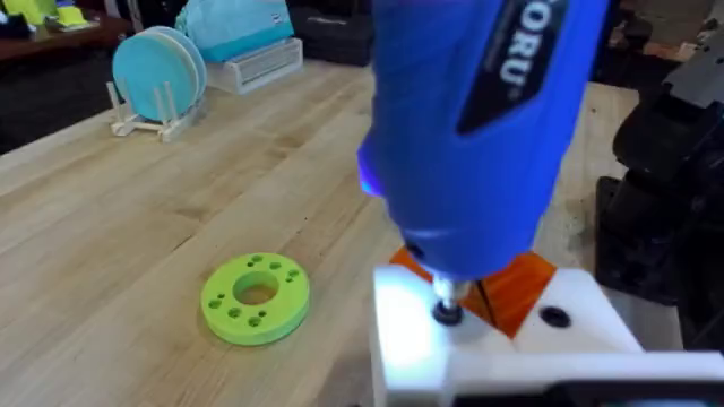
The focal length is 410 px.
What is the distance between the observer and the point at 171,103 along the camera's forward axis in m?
0.570

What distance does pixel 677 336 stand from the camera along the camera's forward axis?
0.350 meters

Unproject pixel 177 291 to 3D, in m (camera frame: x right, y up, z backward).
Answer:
(-0.161, -0.074, -0.364)

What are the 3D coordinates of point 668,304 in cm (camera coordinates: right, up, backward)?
(28.1, -8.9, -37.4)

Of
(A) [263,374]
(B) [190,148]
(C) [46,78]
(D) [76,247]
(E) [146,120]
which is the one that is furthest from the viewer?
(C) [46,78]

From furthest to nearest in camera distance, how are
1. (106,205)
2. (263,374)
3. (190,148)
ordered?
(190,148)
(106,205)
(263,374)

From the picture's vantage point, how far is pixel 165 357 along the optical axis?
31.3 centimetres

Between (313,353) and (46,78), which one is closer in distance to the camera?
(313,353)

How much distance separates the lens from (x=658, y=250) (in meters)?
0.397

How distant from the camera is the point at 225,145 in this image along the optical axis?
566 millimetres

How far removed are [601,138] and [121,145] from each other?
0.697 metres

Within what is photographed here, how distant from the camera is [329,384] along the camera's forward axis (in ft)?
0.990

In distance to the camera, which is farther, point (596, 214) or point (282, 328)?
point (596, 214)

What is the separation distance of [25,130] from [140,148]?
7.786 feet

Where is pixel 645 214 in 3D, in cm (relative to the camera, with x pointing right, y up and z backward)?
(27.6, -0.7, -39.6)

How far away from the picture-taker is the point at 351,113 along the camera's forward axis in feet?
2.178

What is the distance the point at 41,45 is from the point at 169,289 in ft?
4.114

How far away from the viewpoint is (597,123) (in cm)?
67.2

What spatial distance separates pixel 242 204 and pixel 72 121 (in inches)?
98.95

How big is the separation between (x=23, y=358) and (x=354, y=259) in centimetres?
27.2

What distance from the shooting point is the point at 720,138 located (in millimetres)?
330

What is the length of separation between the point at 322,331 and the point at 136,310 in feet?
0.520
